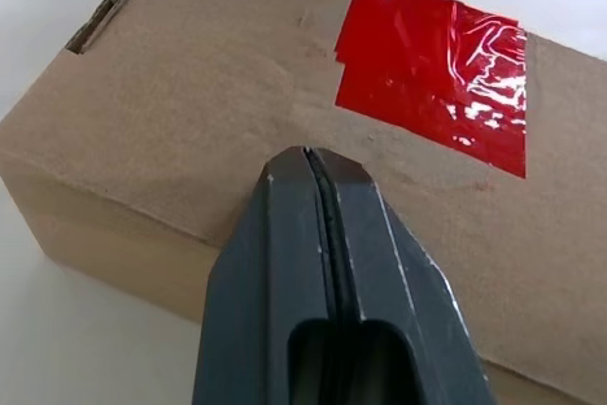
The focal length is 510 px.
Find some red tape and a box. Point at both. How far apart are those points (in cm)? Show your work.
Red tape: pixel (433, 64), depth ≈ 12.5 cm
Box: pixel (202, 70), depth ≈ 11.1 cm
Difference in the image plane ≈ 5.5 cm
Depth difference = 12.5 − 11.1 = 1.4 cm
Straight-line distance = √(difference in the image plane² + depth difference²) = √(5.5² + 1.4²) = 5.7 cm
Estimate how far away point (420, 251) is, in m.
0.066
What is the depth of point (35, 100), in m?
0.098
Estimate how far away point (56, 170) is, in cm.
9.0
